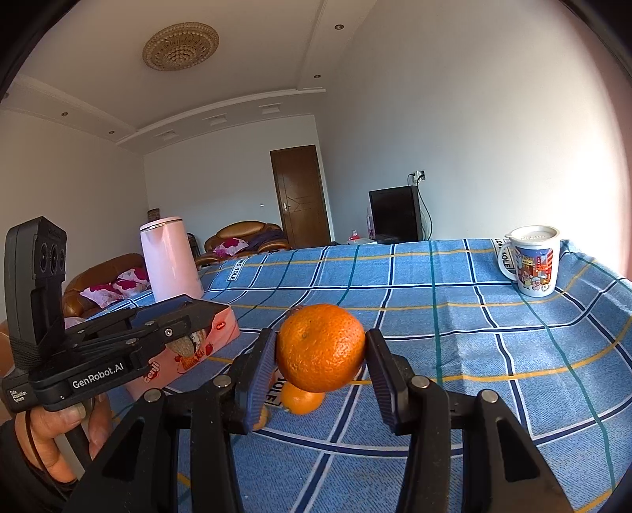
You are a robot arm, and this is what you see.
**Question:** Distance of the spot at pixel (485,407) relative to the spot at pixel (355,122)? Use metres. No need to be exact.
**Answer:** Approximately 3.0 m.

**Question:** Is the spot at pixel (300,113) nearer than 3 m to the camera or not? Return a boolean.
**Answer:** False

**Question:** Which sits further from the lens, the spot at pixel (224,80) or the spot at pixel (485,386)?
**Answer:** The spot at pixel (224,80).

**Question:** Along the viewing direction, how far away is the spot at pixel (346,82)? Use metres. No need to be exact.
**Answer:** Approximately 2.3 m.

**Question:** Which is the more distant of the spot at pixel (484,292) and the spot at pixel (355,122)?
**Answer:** The spot at pixel (355,122).

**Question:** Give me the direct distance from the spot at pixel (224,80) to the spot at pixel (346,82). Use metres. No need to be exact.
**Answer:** Approximately 1.6 m.

